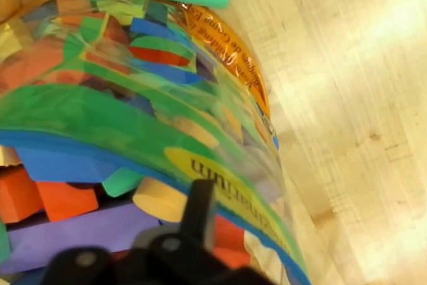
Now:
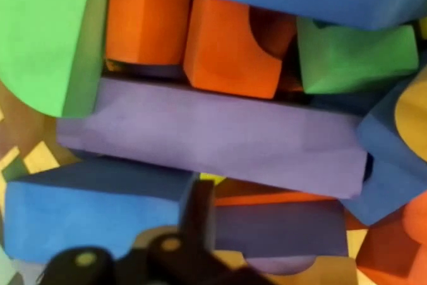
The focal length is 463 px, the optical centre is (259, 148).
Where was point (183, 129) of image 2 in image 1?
[62, 240]
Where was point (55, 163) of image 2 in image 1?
[7, 283]
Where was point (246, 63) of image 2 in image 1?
[74, 198]
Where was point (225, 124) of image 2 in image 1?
[81, 230]
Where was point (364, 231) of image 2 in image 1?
hidden
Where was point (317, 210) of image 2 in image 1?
hidden
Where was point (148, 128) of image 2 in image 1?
[44, 247]
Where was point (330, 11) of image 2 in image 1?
[88, 172]
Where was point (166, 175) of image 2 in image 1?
hidden
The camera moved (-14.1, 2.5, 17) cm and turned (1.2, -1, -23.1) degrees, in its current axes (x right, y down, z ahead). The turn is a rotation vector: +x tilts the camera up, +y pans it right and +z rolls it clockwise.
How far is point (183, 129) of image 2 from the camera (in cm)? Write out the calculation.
Match in image 1: (62, 240)
Lens distortion: small
Without the rotation = (62, 240) rotated by (-1.2, 1, 23.1) degrees = (49, 166)
Parallax in x = 49 − 183 = -134 px
Pixels from centre = 49 − 259 = -210 px
Depth = (focal length × move right − pixels from centre × move ahead) / parallax = (463 × (-14.1) − (-210) × 17) / (-134) = (-6528.3 − (-3570)) / (-134) = -2958.3 / (-134) = 22.1 cm
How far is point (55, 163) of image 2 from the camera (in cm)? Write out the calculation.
Match in image 1: (7, 283)
Lens distortion: small
Without the rotation = (7, 283) rotated by (-1.2, 1, 23.1) degrees = (-18, 184)
Parallax in x = -18 − 55 = -73 px
Pixels from centre = -18 − 259 = -277 px
Depth = (focal length × move right − pixels from centre × move ahead) / parallax = (463 × (-14.1) − (-277) × 17) / (-73) = (-6528.3 − (-4709)) / (-73) = -1819.3 / (-73) = 24.9 cm
